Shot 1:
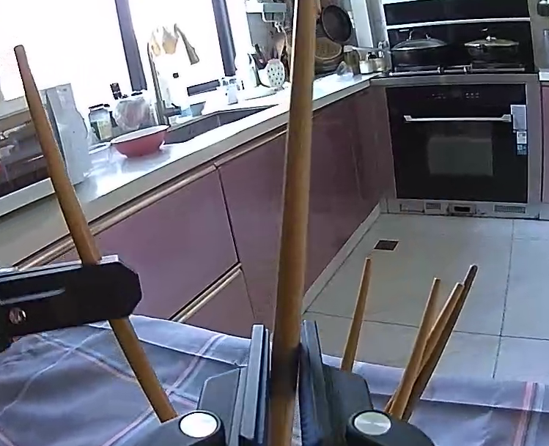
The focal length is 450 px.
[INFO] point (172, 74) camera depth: 1.73 metres
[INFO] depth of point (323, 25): 2.63 metres
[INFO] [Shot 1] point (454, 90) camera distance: 2.07 metres
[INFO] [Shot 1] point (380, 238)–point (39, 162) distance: 1.75 metres
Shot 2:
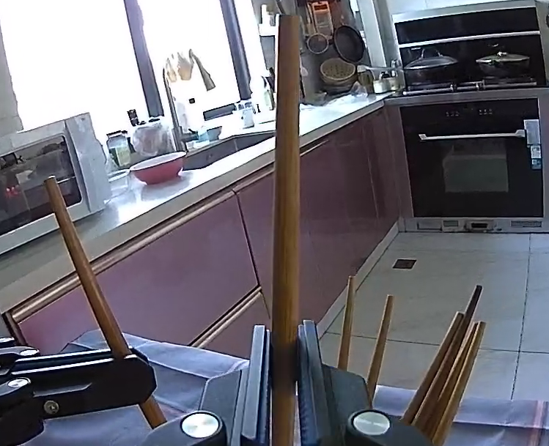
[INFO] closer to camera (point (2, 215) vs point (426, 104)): point (2, 215)
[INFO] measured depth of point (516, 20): 2.10 metres
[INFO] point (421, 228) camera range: 2.47 metres
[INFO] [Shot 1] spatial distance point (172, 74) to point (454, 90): 1.37 metres
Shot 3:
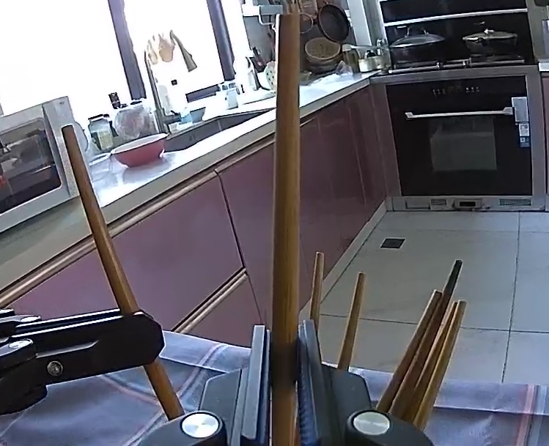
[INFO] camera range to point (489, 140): 2.09 metres
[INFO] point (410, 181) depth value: 2.40 metres
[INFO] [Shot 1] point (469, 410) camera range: 0.32 metres
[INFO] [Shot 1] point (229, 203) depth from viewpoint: 1.29 metres
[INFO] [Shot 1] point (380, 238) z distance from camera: 2.28 metres
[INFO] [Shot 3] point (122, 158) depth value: 1.22 metres
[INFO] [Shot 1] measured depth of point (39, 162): 0.92 metres
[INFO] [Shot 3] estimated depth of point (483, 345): 1.37 metres
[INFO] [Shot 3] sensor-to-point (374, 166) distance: 2.39 metres
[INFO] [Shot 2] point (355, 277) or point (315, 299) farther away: point (355, 277)
